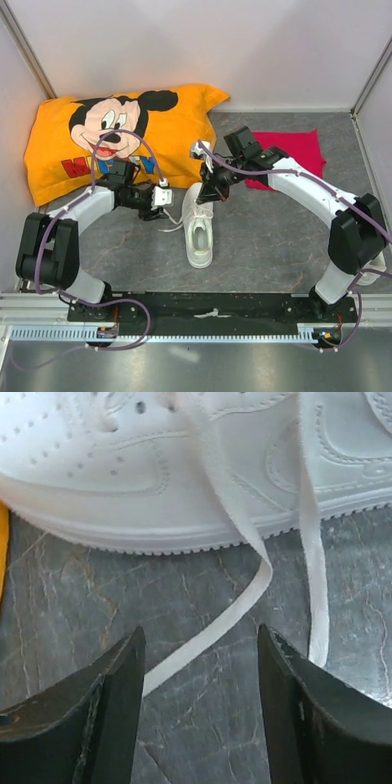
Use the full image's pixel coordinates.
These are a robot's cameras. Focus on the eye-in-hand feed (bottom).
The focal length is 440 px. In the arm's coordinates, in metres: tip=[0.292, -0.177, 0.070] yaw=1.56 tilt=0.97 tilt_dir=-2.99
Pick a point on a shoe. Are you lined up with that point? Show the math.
Shoe: at (211, 460)
Spot straight below the gripper: (231, 631)
Gap right in the image ≈ 0.003 m
Gap up in the image ≈ 0.061 m
Image right, in the arm's axes = (cos(yaw), sin(yaw)) = (cos(1.56), sin(1.56)) = (0.011, 1.000)
Image up, in the arm's axes = (-sin(yaw), cos(yaw)) = (-1.000, 0.011)
Move = gap right × image right + gap up × image up = 0.003 × (0.011, 1.000) + 0.061 × (-1.000, 0.011) = (-0.061, 0.004) m
New position = tip + move = (0.292, -0.177) + (-0.061, 0.004) = (0.231, -0.173) m
Length of the move = √((-0.061)² + 0.004²) = 0.061 m
Lined up (within 0.02 m)? 0.061 ≥ 0.02, so no
